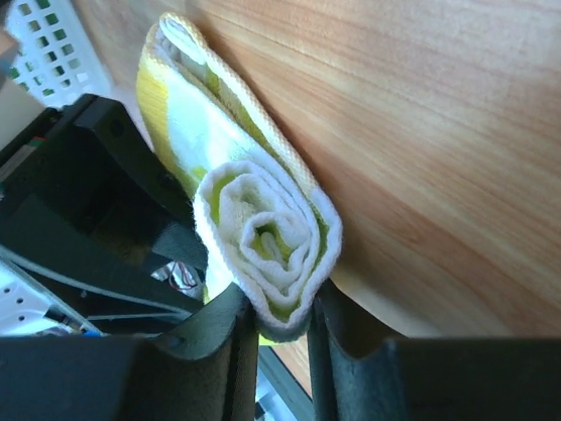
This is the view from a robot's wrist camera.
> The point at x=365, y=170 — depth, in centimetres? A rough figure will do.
roughly 9cm
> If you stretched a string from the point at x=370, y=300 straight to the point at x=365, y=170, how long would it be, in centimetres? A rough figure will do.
roughly 5cm
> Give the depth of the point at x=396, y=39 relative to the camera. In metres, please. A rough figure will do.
roughly 0.07m
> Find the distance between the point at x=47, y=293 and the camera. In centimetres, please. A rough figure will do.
roughly 17cm
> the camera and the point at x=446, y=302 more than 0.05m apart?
yes
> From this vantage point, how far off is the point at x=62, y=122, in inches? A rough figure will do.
roughly 6in
